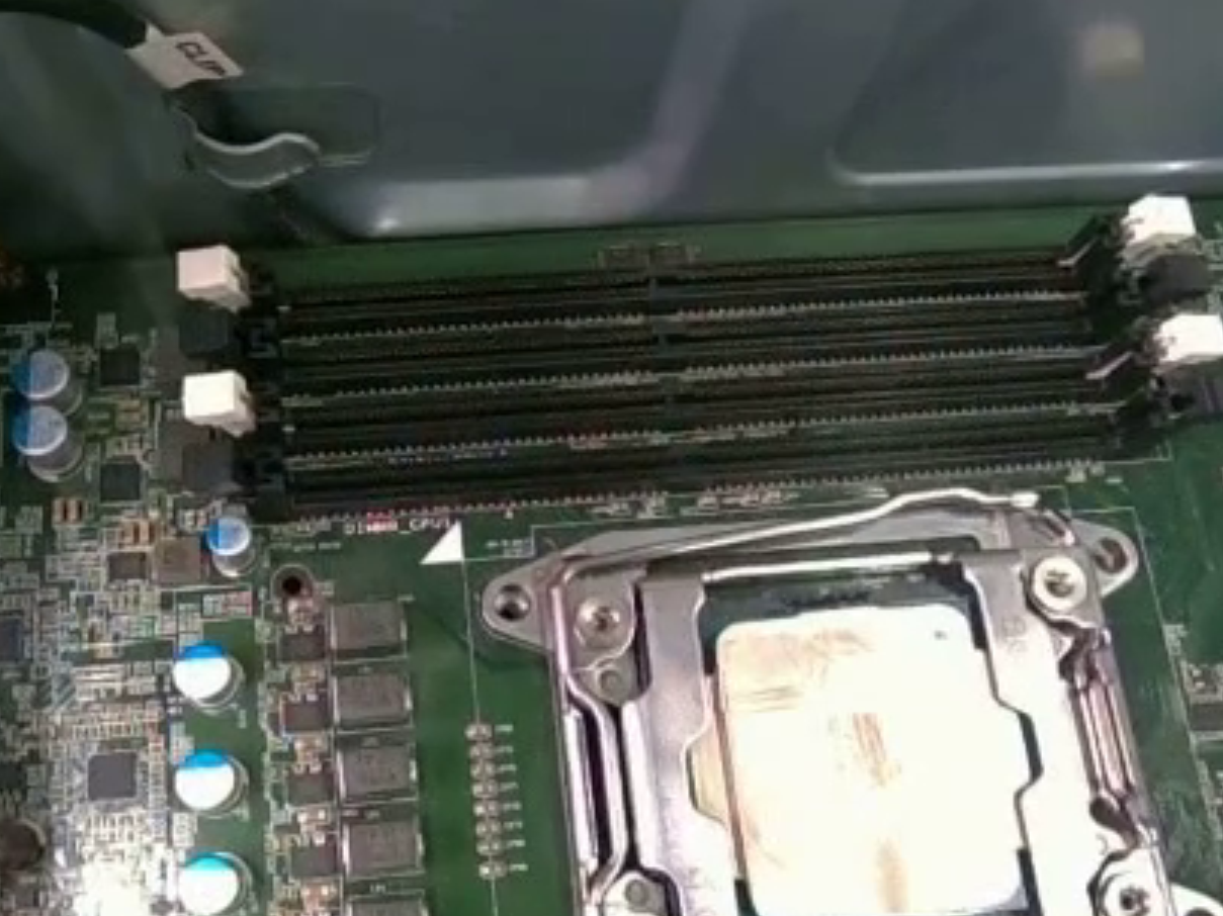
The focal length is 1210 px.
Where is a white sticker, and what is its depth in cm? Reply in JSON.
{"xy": [180, 62], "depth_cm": 15.6}
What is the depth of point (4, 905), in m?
0.164
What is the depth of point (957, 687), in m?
0.173
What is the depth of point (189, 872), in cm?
15.9
